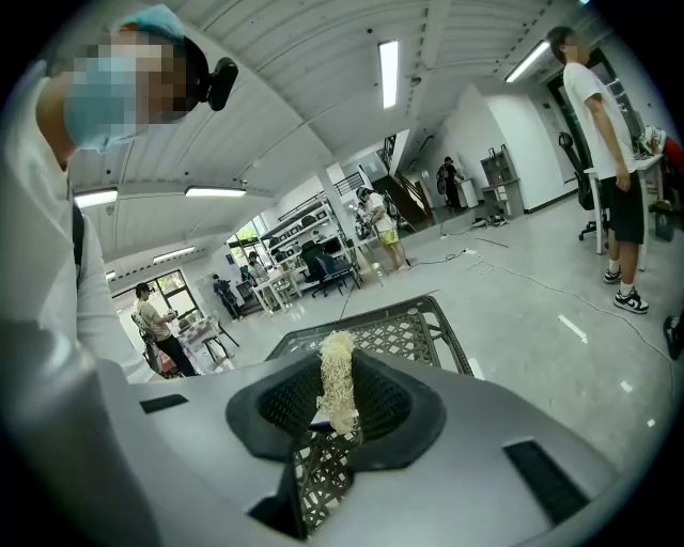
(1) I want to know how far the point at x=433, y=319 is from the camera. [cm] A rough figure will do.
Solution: 42 cm from the camera.
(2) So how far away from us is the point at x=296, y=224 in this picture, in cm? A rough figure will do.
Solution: 377 cm.
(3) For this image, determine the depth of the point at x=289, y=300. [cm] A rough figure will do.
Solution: I'd say 410 cm.
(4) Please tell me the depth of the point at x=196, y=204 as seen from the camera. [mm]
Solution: It's about 2493 mm away.
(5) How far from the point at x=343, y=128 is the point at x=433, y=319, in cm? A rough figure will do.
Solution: My estimate is 366 cm.
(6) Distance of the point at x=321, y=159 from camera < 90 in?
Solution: Nope
